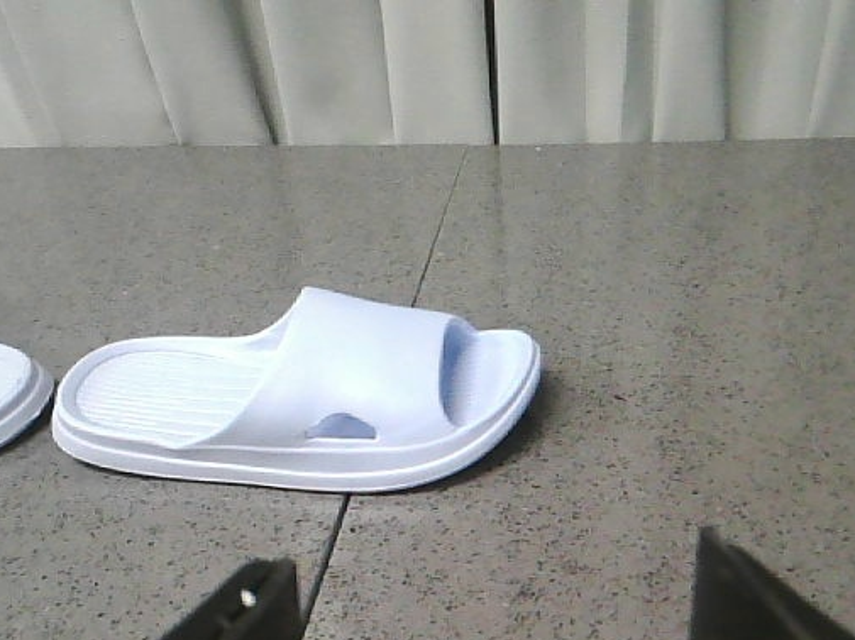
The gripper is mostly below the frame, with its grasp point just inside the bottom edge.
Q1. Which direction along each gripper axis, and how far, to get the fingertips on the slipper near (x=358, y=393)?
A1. 5.8 centimeters to the left, 6.3 centimeters down, 25.1 centimeters forward

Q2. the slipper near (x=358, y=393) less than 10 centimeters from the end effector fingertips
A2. no

